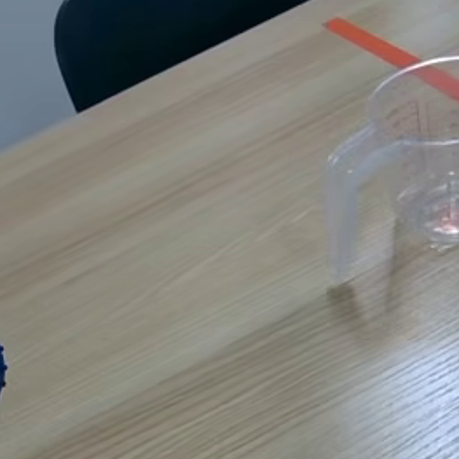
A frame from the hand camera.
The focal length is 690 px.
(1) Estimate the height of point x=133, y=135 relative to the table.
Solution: ~0.000 metres.
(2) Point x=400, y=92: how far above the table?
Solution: ~0.073 metres.
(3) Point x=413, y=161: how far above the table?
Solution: ~0.070 metres.
